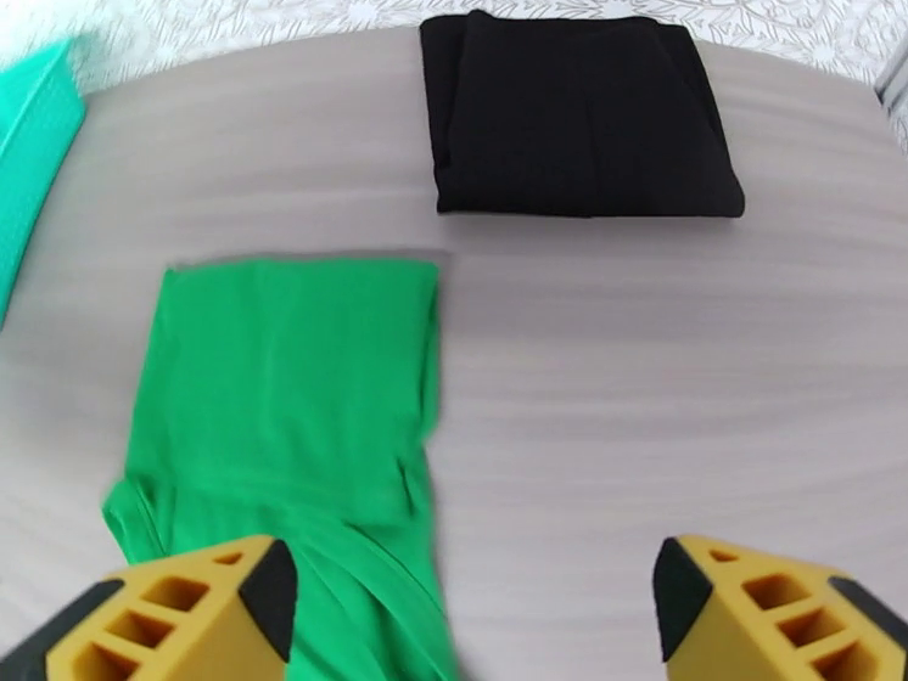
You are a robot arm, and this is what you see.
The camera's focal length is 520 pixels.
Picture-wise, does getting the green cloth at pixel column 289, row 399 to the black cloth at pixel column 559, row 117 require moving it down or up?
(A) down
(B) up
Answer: B
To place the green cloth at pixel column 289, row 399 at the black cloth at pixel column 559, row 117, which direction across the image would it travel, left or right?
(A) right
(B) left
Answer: A
